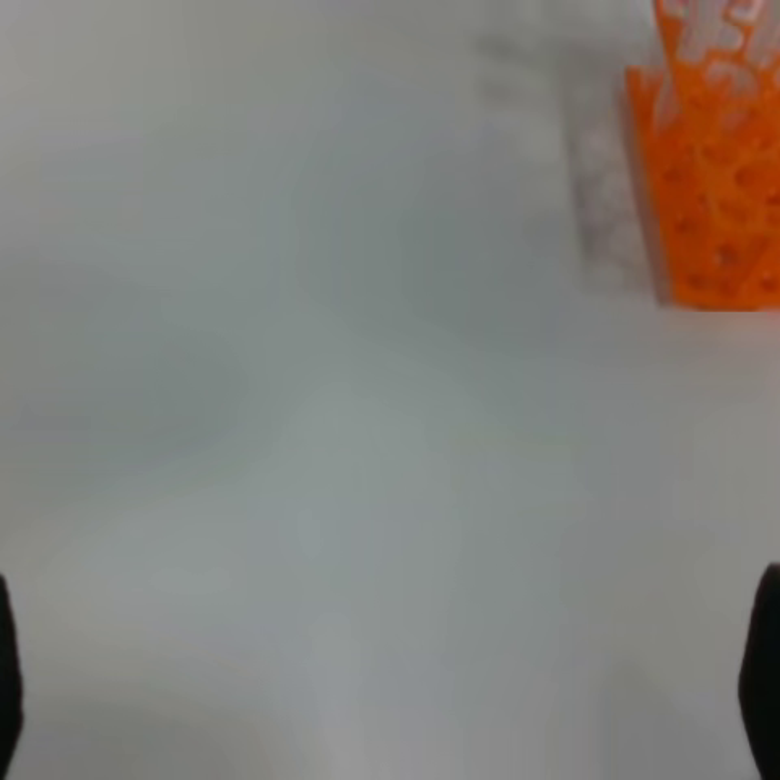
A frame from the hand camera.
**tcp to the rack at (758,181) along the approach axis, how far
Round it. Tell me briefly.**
Looking down the gripper's axis, the fingertips are behind the rack at (758,181) by 36cm.

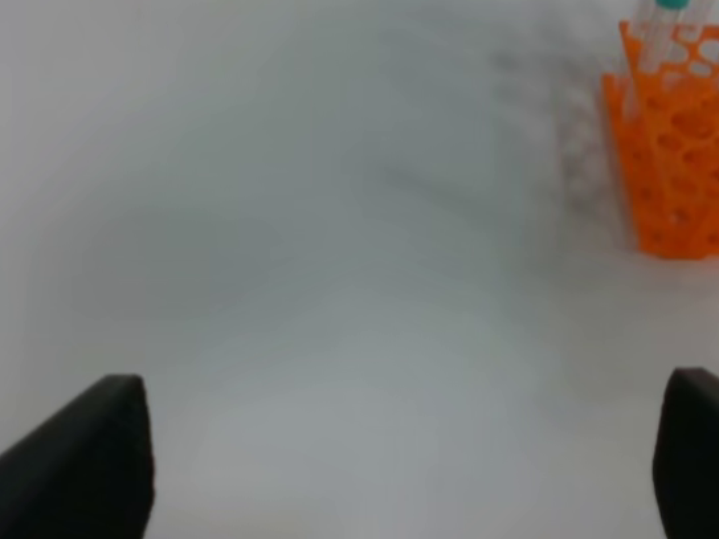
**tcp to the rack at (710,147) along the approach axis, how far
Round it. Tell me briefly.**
Looking down the gripper's axis, the fingertips are behind the rack at (710,147) by 39cm.

